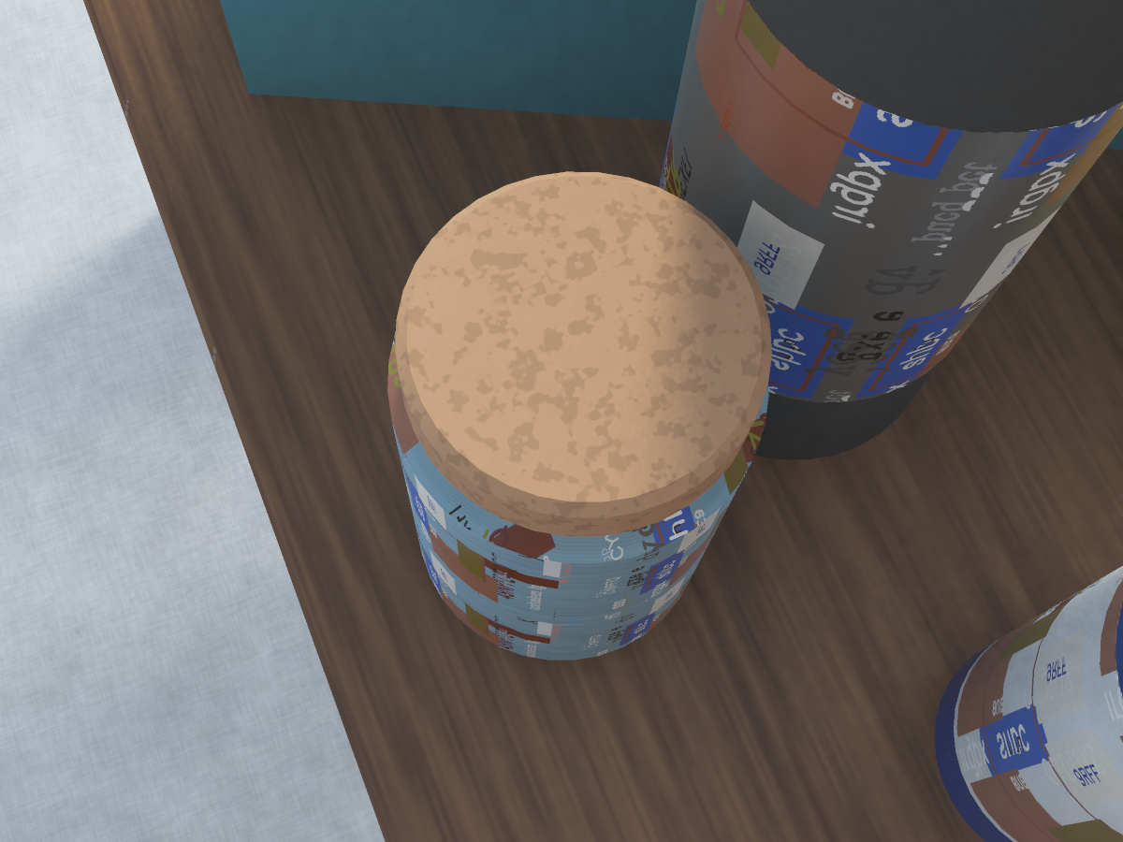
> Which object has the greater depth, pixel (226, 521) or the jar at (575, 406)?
pixel (226, 521)
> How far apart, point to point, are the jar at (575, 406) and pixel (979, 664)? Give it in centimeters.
about 13.4 centimeters
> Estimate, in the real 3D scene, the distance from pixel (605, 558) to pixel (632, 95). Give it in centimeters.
about 17.0 centimeters
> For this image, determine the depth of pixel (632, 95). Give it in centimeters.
about 36.4 centimeters
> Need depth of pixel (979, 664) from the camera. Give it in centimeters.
about 30.4 centimeters
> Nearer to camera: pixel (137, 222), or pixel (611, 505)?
pixel (611, 505)
